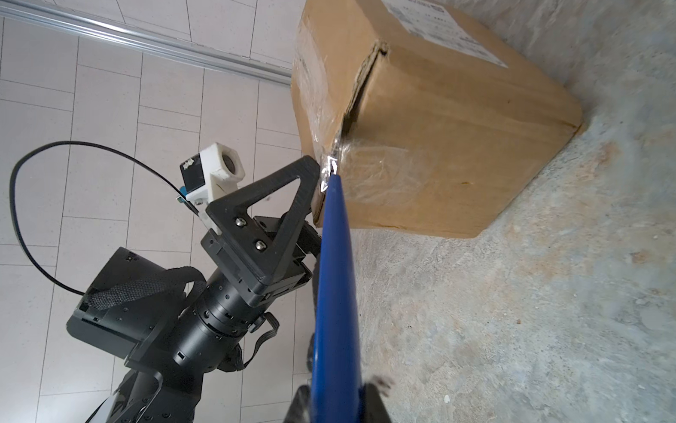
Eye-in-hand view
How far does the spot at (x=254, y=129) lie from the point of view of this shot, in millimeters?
764 millimeters
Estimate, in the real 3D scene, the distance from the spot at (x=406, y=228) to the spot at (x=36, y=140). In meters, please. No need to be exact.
0.78 meters
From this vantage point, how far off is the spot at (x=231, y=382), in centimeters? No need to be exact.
64 centimeters
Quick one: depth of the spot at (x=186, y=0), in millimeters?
602 millimeters
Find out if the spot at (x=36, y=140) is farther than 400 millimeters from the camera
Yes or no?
Yes
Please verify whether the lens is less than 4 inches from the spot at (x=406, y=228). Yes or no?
No
